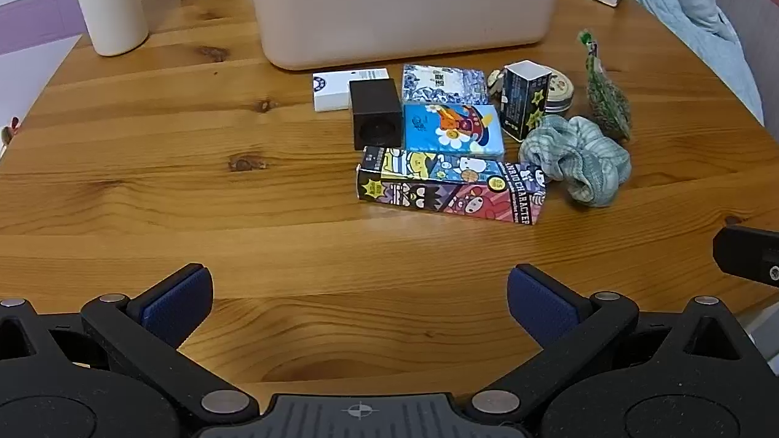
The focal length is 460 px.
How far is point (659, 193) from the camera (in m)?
0.277
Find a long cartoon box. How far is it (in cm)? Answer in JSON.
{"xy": [452, 185], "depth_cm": 26.0}
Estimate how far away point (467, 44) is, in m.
0.394
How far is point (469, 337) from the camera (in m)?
0.214
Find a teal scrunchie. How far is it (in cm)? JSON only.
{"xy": [578, 158], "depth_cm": 24.6}
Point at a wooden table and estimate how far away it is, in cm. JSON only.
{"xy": [176, 199], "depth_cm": 28.6}
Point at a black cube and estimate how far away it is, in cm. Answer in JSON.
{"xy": [374, 113], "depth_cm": 29.4}
